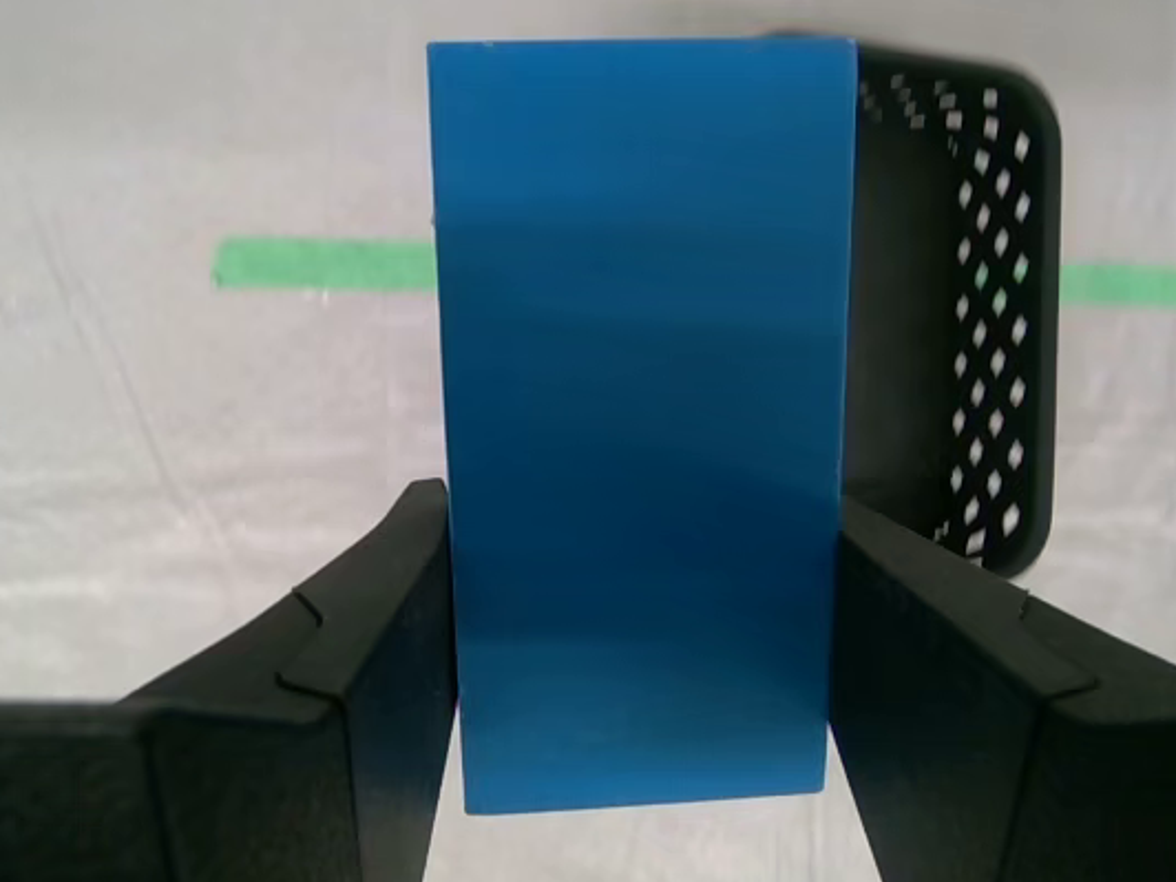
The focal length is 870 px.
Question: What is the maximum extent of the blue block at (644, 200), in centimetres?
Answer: 7.7 centimetres

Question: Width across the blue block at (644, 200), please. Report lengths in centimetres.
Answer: 3.9 centimetres

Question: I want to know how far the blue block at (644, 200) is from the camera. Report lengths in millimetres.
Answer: 81 millimetres

